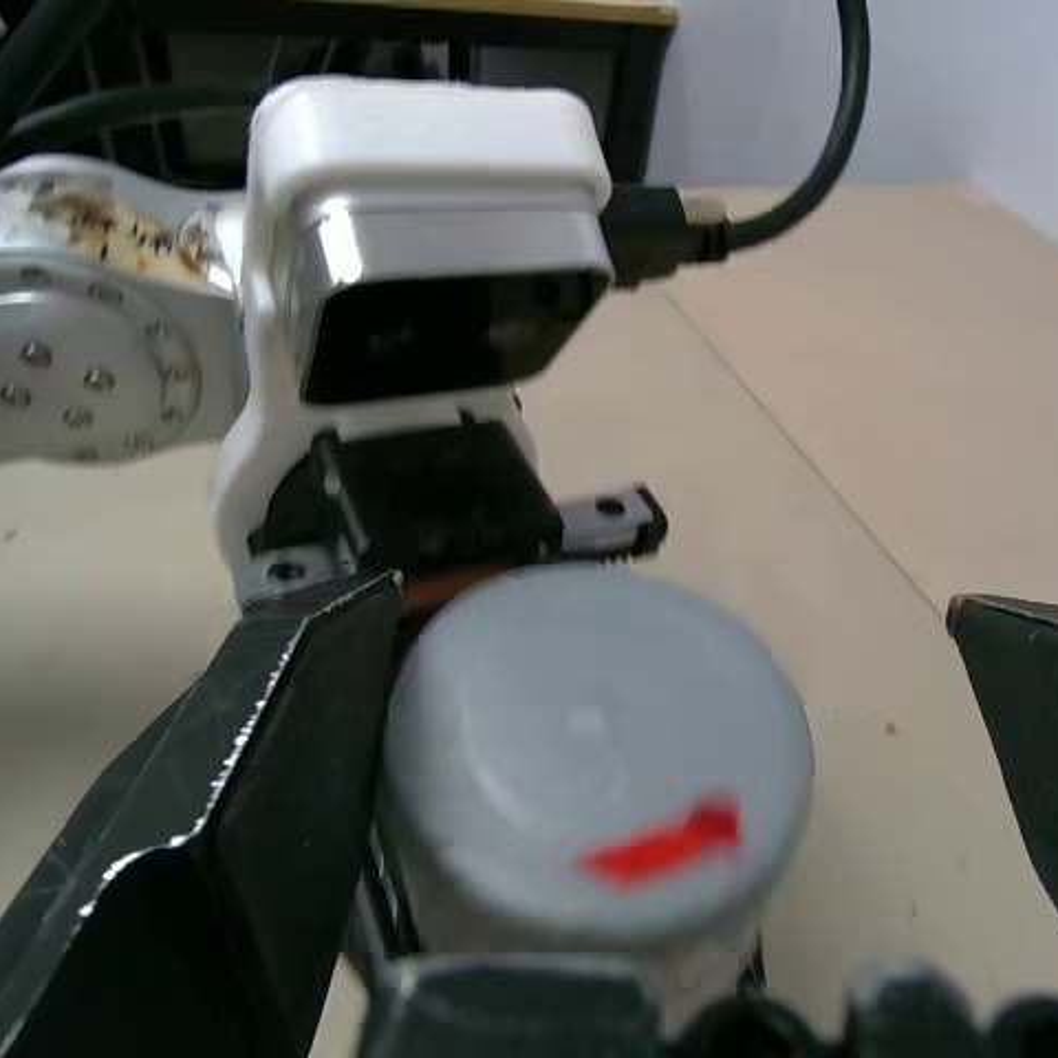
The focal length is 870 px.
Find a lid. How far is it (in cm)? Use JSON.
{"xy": [600, 761], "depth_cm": 8.8}
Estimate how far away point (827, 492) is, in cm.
42.2
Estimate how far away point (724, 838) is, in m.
0.084
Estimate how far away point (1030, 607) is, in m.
0.089
